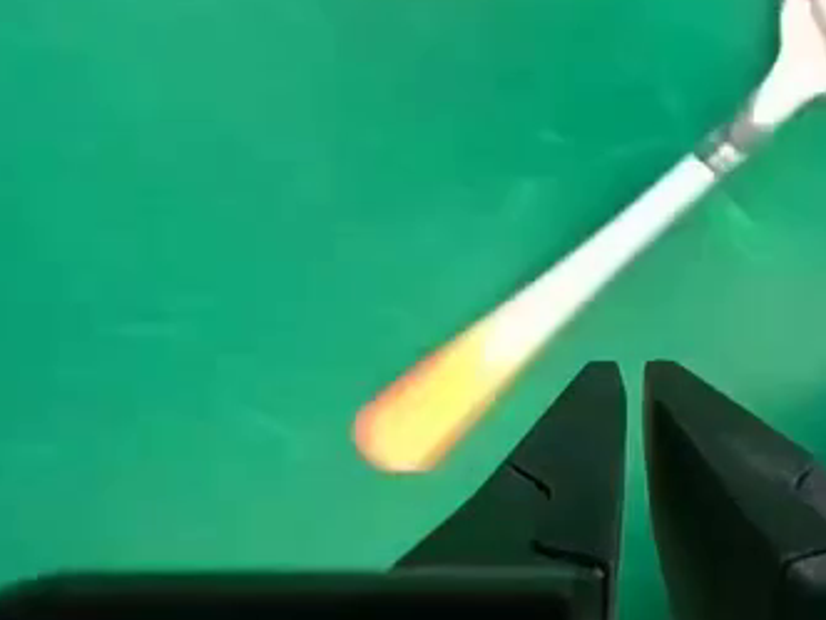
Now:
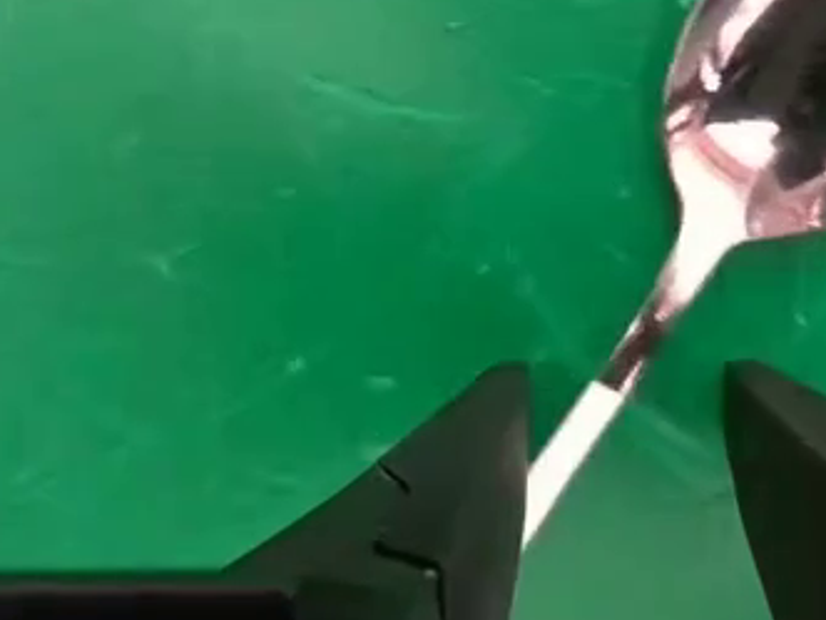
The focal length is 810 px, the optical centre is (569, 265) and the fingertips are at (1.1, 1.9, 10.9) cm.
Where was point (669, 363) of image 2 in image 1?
[749, 170]
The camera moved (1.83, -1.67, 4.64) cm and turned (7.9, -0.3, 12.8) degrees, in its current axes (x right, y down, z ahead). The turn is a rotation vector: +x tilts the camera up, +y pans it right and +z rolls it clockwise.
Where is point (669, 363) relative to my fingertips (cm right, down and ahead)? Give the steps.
Match in image 1: (749, 170)
Lens distortion: small
Corrected for the turn = (749, 170) rotated by (-7.9, 0.3, -12.8) degrees = (739, 244)
Disparity in y = 244 - 363 = -119 px
Pixels from centre = 244 - 265 = -21 px
Depth = (focal length * move down - pixels from centre * move ahead) / disparity = (810 * (-1.67) - (-21) * 4.64) / (-119) = (-1352.7 - (-97.44)) / (-119) = -1255.26 / (-119) = 10.5 cm
Right of the camera = (x - centre x) * depth / focal length = (669 - 569) * 10.5 / 810 = 1.3 cm
Down from the camera = (y - centre y) * depth / focal length = (363 - 265) * 10.5 / 810 = 1.3 cm
Offset = (right, down, depth) - fingertips = (1.3, 1.3, 10.5) - (1.1, 1.9, 10.9) = (0.2, -0.6, -0.4) cm
If I closed now, would that point be between the fingertips? yes
